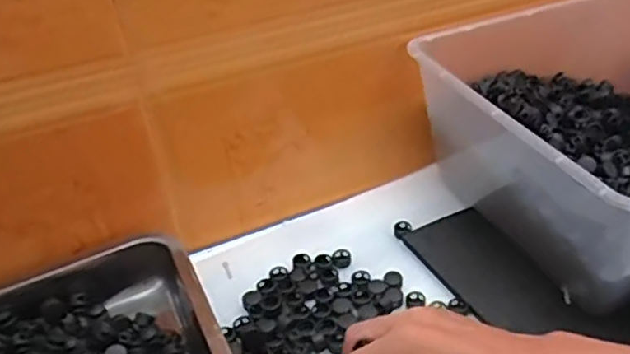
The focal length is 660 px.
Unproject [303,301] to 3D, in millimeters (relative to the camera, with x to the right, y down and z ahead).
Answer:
(-9, 107, 562)

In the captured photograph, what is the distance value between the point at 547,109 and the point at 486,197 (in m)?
0.10

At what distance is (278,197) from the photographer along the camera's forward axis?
0.66m

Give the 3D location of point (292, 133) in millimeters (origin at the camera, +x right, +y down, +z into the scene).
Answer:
(-20, -40, 632)

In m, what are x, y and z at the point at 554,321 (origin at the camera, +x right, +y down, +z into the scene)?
(0.191, 0.115, 0.501)

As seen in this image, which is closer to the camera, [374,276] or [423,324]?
[423,324]

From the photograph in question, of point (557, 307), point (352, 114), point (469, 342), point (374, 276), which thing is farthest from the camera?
point (352, 114)

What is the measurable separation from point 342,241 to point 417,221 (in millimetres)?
77

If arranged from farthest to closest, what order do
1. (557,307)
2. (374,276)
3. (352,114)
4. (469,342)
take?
(352,114) > (374,276) > (557,307) > (469,342)

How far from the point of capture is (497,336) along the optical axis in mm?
417

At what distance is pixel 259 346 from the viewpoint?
52.6 centimetres

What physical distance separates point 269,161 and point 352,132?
0.09 m

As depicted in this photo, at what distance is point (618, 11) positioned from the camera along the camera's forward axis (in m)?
0.73

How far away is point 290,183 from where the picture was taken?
0.66m

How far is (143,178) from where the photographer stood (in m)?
0.59

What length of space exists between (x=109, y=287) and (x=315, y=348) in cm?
20.3

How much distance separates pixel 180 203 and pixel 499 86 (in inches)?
12.81

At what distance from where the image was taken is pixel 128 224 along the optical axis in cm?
61.0

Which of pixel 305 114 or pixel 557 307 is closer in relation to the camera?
pixel 557 307

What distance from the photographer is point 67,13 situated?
1.645 ft

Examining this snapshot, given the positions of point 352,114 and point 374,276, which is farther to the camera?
point 352,114

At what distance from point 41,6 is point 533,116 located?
39.9 centimetres

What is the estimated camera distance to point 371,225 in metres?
0.65
